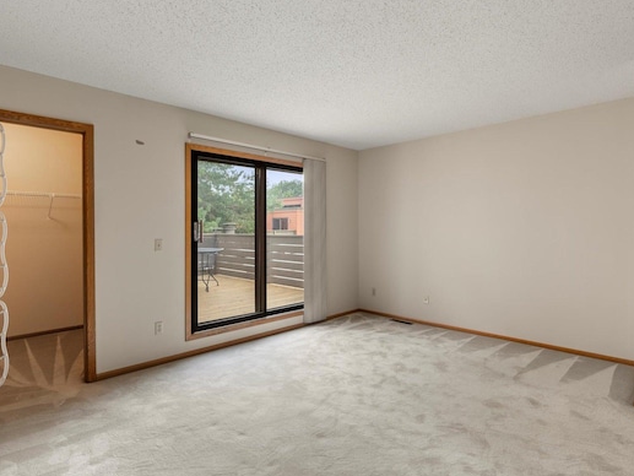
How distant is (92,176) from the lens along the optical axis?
10.1 feet

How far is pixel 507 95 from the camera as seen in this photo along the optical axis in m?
3.40

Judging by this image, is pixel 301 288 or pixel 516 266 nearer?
pixel 516 266

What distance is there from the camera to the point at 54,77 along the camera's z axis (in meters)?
2.87

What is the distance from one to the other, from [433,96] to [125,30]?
8.27 feet

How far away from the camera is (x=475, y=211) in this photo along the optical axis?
4.55 metres

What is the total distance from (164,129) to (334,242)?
2.72 meters

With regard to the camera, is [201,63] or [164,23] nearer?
[164,23]

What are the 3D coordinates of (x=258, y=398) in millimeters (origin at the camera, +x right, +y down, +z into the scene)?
(-443, 1197, 2777)

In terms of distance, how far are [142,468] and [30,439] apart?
843 millimetres

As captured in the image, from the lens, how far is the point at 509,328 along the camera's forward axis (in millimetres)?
4296

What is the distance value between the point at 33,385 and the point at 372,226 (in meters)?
4.29

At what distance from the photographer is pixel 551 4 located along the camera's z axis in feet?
6.70

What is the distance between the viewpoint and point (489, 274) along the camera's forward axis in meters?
4.45

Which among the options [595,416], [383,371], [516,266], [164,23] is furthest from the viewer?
[516,266]

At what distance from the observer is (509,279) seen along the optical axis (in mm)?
4295

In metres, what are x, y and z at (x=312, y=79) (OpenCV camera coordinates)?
(-0.04, -1.27, 2.96)

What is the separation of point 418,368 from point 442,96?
97.3 inches

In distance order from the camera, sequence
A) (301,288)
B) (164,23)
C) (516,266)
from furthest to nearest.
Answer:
(301,288) → (516,266) → (164,23)

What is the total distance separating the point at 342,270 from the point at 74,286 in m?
3.61

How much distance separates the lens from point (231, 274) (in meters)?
4.53

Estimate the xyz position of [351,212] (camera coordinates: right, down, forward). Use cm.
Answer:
(51, -38, 562)

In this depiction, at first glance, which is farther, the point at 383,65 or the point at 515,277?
the point at 515,277
